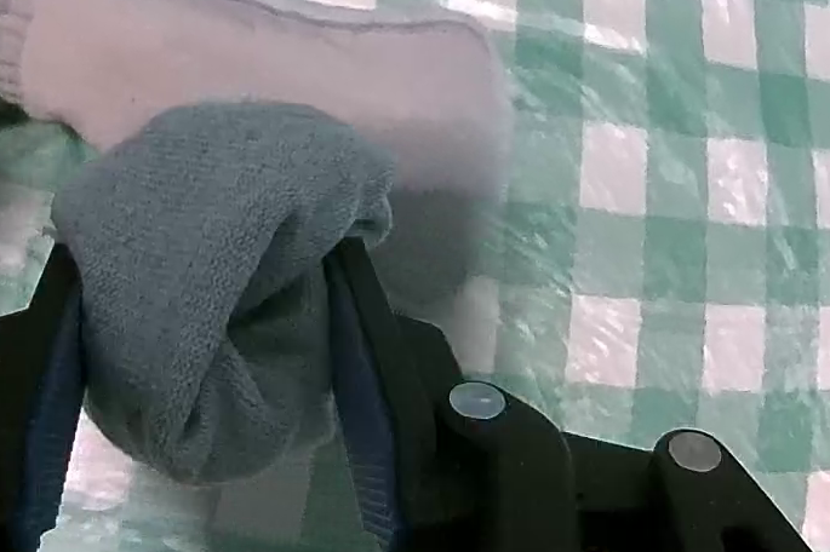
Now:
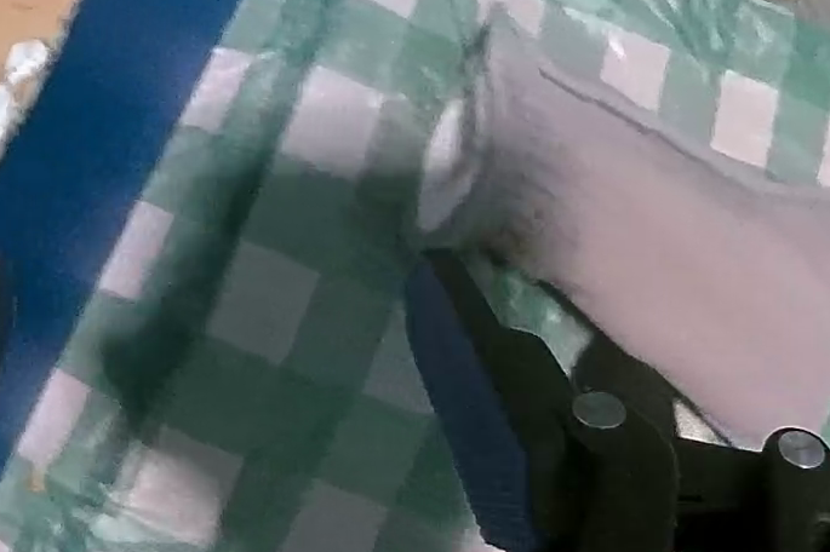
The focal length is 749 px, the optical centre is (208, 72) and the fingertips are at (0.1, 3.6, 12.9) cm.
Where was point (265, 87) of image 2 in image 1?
out of view
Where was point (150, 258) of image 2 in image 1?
out of view
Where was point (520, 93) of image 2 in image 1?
out of view
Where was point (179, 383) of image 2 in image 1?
out of view
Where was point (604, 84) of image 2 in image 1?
out of view
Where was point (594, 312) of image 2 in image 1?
[90, 142]
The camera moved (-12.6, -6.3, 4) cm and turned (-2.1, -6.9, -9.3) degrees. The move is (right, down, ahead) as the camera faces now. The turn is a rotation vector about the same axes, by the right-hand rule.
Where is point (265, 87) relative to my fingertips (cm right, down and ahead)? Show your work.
In image 1: out of view, so can't triangulate
Depth ≈ 28.0 cm
Right of the camera = (x - centre x) · depth / focal length = (265 - 208) · 28.0 / 749 = 2.1 cm
Down from the camera = (y - centre y) · depth / focal length = (87 - 72) · 28.0 / 749 = 0.6 cm
From the fingertips = (right, down, depth) - fingertips = (2.1, 0.6, 28.0) - (0.1, 3.6, 12.9) = (2.0, -3.0, 15.1) cm
Would closing now pinch that exact spot? no
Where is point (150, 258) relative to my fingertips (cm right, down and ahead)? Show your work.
In image 1: out of view, so can't triangulate
Depth ≈ 26.0 cm
Right of the camera = (x - centre x) · depth / focal length = (150 - 208) · 26.0 / 749 = -2.0 cm
Down from the camera = (y - centre y) · depth / focal length = (258 - 72) · 26.0 / 749 = 6.5 cm
From the fingertips = (right, down, depth) - fingertips = (-2.0, 6.5, 26.0) - (0.1, 3.6, 12.9) = (-2.1, 2.9, 13.1) cm
Would closing now pinch that exact spot? no
